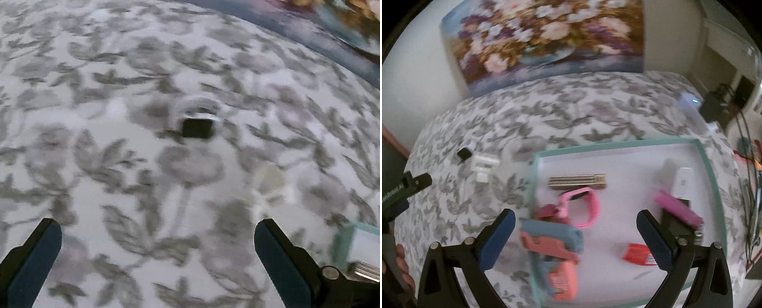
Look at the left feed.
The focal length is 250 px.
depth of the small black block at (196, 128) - 25 cm.
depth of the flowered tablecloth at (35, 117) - 26 cm.
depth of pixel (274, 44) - 36 cm.
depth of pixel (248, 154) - 27 cm.
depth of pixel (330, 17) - 32 cm.
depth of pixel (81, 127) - 26 cm.
